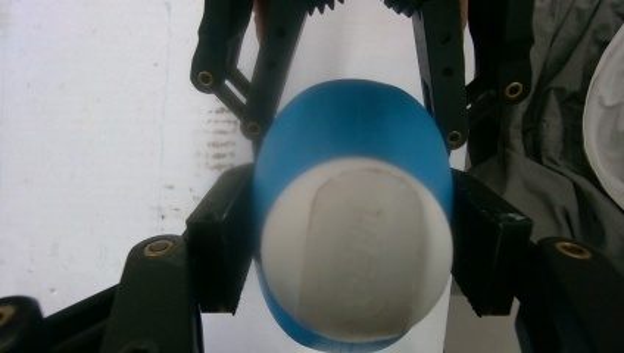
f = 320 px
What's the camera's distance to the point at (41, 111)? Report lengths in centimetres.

Approx. 33.3 cm

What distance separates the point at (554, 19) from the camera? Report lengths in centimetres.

Approx. 40.2 cm

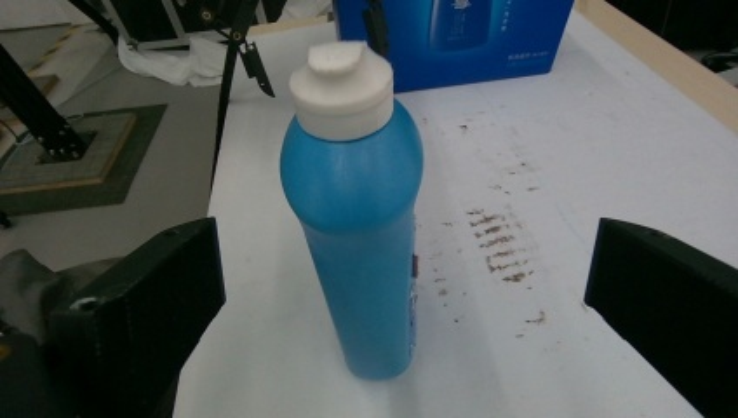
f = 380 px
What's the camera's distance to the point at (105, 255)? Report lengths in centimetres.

Approx. 116.7 cm

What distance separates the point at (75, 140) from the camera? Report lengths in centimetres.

Approx. 144.9 cm

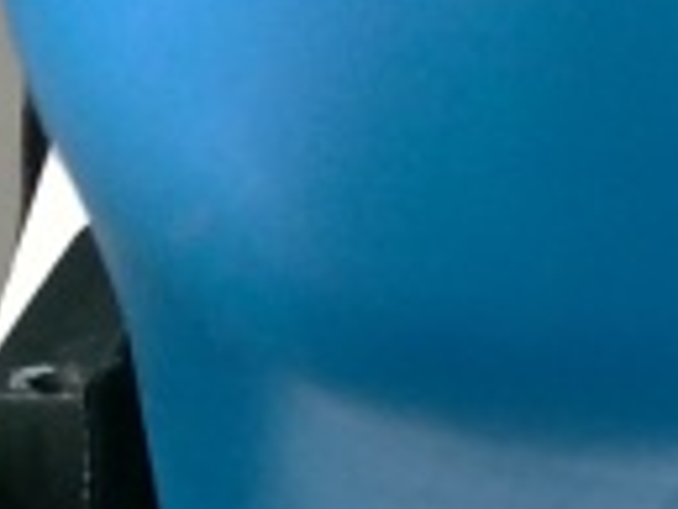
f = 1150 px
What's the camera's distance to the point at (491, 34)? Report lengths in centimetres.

Approx. 4.2 cm

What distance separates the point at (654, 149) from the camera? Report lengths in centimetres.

Approx. 4.2 cm

